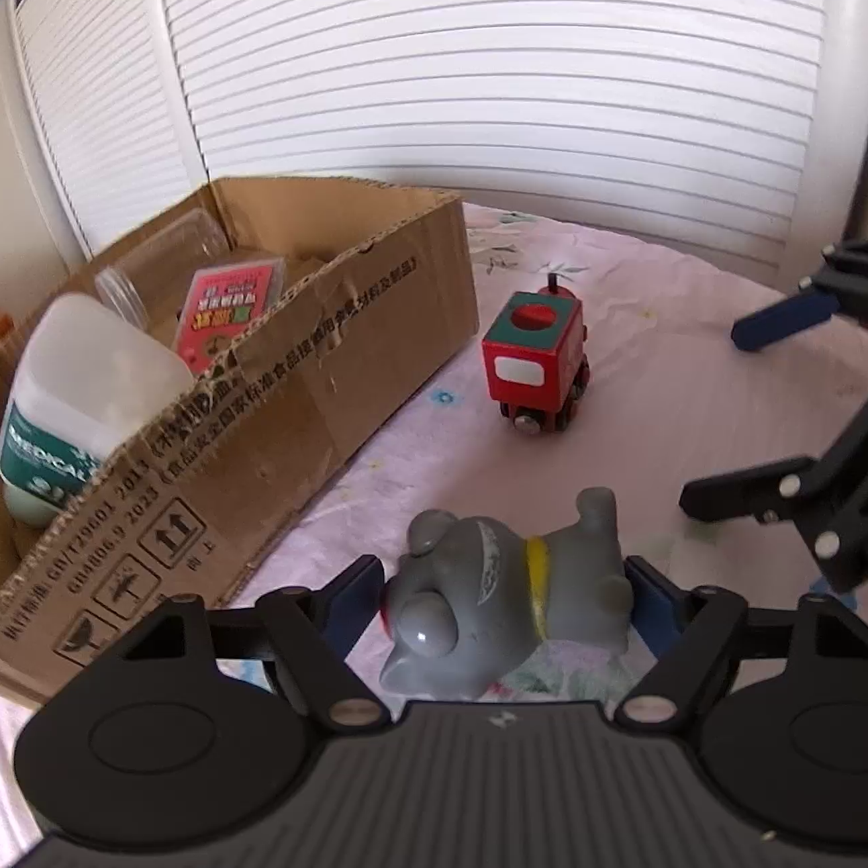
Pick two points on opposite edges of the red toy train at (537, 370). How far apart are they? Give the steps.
Real size ≈ 5.4 cm
Edges: (529, 293), (544, 429)
Size in the image = sqrt((544 - 529)^2 + (429 - 293)^2) = 137 px
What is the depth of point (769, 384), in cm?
21.1
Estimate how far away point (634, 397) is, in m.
0.212
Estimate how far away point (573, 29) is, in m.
0.305
